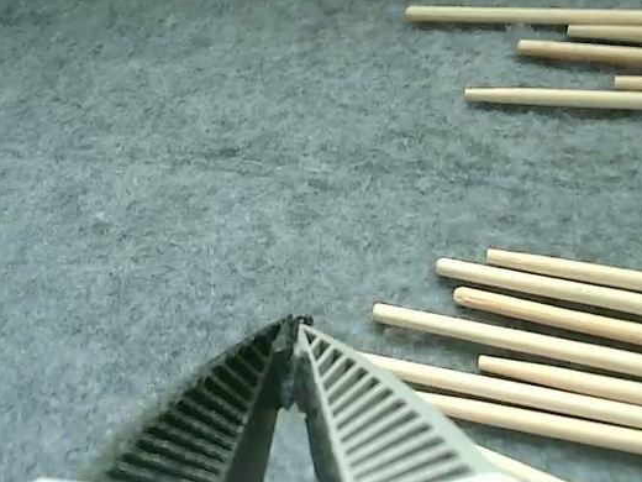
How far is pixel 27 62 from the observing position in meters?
0.287

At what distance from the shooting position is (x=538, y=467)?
0.150 m

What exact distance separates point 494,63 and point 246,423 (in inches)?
6.93

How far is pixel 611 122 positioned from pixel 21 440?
0.228m

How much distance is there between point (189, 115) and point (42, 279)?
0.296 ft

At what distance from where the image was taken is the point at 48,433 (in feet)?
0.612

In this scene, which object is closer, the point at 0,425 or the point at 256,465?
the point at 256,465

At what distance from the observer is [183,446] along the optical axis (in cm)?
8.6

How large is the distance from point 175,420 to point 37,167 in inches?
7.80

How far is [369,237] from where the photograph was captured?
19.3 cm

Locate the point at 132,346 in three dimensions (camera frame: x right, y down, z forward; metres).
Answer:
(-0.066, 0.037, 0.195)

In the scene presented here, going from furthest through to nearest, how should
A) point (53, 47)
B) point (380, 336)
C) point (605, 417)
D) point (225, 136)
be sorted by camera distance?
point (53, 47) → point (225, 136) → point (380, 336) → point (605, 417)

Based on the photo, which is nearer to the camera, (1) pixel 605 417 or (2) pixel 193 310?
(1) pixel 605 417

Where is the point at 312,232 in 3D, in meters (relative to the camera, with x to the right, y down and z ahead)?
(-0.003, -0.003, 0.200)

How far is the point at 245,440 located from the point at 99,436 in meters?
0.112

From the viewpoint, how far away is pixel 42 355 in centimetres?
20.1

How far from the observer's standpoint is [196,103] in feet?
0.803

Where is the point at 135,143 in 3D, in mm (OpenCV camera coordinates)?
(-81, -42, 242)

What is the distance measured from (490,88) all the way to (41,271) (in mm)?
187

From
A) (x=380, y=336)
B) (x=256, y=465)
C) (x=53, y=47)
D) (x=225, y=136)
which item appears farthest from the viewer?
(x=53, y=47)

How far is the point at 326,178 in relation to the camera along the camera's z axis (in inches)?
8.23

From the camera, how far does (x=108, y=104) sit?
0.258 metres

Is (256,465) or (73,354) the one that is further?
(73,354)
